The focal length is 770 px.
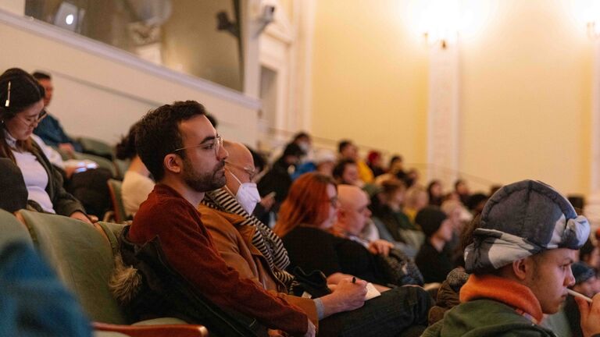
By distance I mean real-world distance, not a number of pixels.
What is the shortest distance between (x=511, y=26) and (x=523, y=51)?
46 centimetres

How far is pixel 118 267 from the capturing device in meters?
2.14

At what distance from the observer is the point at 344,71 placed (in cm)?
1317

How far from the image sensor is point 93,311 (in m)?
2.02

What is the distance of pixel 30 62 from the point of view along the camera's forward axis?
5473mm

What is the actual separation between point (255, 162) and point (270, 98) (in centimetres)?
819

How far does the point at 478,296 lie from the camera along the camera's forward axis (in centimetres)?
165

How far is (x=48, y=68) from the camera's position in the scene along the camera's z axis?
5.67 m

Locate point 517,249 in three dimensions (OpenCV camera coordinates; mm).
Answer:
(449, 167, 1584)

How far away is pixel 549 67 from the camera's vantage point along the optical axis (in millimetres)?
11523

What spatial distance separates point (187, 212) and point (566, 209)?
1047 mm

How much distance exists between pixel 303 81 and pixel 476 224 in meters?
11.3

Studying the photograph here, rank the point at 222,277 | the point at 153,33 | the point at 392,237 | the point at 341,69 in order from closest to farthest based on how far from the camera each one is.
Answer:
1. the point at 222,277
2. the point at 392,237
3. the point at 153,33
4. the point at 341,69

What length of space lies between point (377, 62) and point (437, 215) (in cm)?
861

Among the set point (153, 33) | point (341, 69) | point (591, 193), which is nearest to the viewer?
point (153, 33)

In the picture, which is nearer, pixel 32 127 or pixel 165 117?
pixel 165 117

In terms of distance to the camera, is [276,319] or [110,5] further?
[110,5]

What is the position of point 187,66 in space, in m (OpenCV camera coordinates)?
(-1.10, -0.99, 7.45)

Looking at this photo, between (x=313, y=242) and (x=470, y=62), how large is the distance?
31.4 ft

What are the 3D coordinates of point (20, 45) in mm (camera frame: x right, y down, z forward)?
(-1948, -858, 5352)

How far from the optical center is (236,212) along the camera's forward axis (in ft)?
8.77

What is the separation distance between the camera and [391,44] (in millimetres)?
12930

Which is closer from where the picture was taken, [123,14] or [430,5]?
[123,14]
